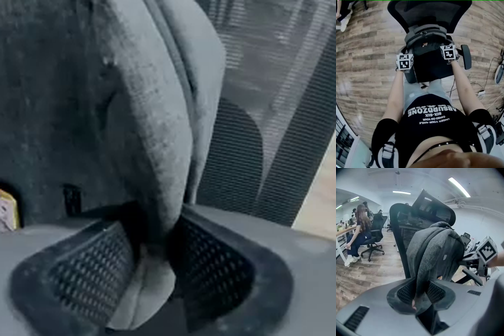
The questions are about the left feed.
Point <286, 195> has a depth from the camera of 12 inches.
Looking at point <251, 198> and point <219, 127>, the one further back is point <251, 198>.
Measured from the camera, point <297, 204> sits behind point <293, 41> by 4 inches.
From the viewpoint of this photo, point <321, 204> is 42 inches away.
